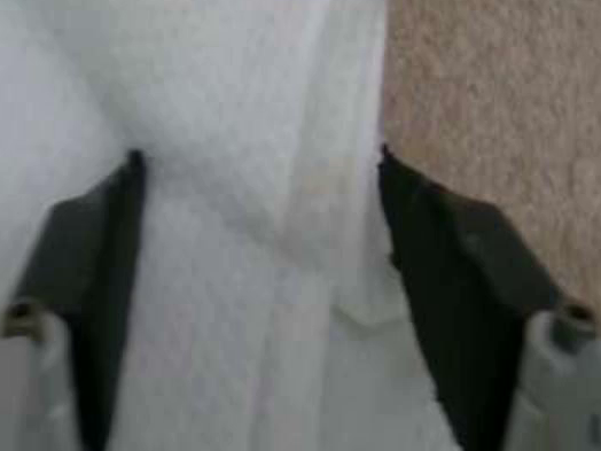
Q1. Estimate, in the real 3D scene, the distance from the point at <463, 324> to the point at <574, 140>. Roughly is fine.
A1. 12 centimetres

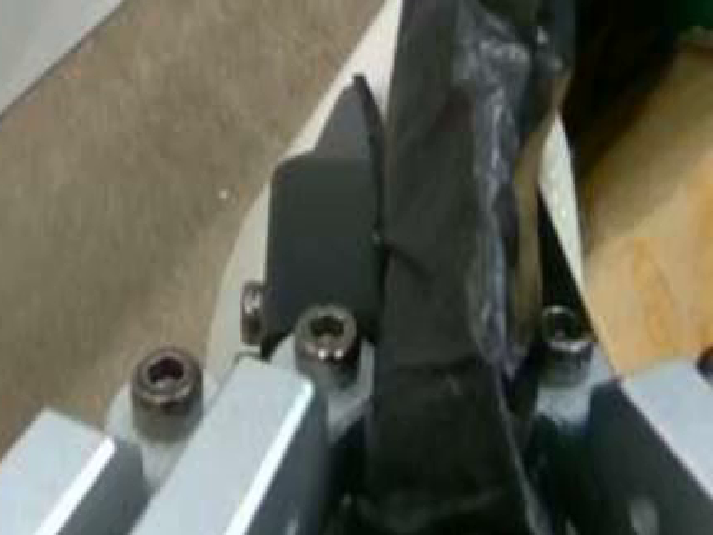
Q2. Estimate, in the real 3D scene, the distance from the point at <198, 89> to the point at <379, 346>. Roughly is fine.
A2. 49 centimetres

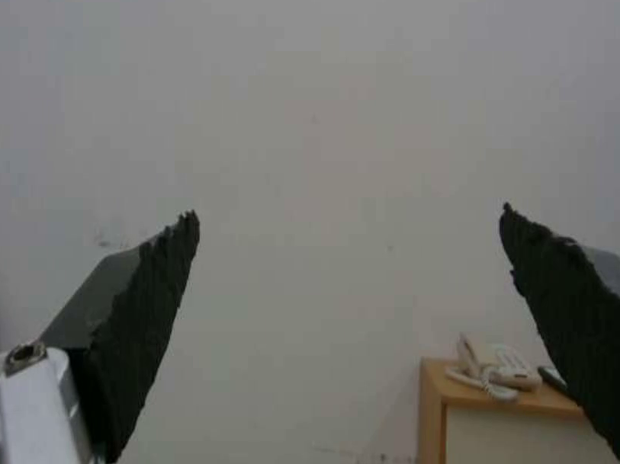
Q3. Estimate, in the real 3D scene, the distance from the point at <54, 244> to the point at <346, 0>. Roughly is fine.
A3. 111 centimetres

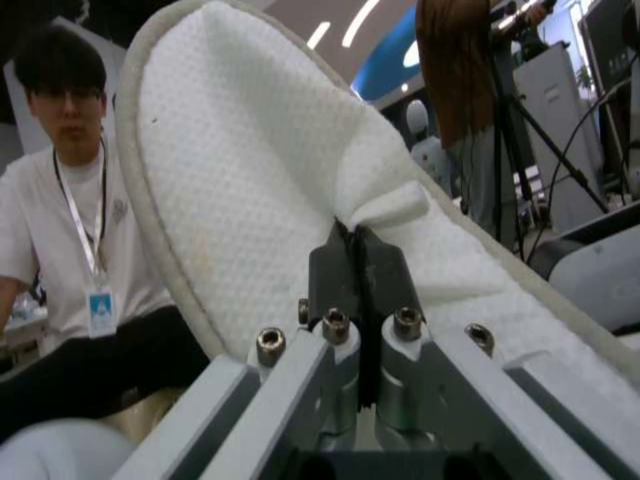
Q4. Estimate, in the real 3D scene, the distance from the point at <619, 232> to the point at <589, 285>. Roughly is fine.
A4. 13 centimetres

